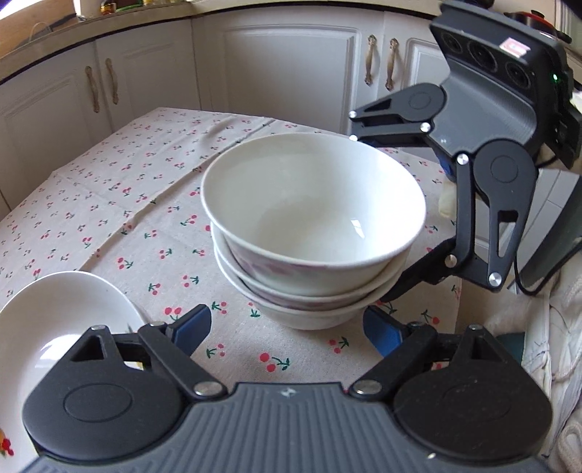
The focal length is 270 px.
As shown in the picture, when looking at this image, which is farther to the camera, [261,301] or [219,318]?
[219,318]

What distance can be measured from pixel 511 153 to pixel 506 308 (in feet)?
0.439

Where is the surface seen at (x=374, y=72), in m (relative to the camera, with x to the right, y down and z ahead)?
(0.222, -0.444, 0.573)

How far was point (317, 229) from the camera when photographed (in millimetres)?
165

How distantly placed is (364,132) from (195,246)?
0.546ft

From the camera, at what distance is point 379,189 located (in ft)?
0.495

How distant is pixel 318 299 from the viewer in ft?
0.352

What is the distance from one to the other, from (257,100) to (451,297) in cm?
83.2

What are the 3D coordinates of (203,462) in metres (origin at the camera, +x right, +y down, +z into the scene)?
(-0.015, 0.037, 0.033)

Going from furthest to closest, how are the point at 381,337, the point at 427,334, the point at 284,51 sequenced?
the point at 284,51, the point at 381,337, the point at 427,334

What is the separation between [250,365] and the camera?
15.2cm

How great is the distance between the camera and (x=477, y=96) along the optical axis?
0.127m

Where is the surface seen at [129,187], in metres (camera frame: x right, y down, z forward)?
(-0.196, -0.071, 0.288)

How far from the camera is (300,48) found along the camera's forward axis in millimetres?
613

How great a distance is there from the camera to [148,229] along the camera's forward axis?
0.233m

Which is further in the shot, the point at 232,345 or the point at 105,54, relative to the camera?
the point at 105,54

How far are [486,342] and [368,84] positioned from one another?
0.717 m

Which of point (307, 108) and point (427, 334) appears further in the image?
point (307, 108)

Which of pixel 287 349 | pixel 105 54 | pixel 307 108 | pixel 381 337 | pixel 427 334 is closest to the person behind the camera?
pixel 427 334

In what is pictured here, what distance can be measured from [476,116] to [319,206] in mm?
124

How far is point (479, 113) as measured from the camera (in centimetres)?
12.7

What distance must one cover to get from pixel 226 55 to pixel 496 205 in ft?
2.967

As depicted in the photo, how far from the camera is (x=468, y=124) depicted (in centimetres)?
13.4
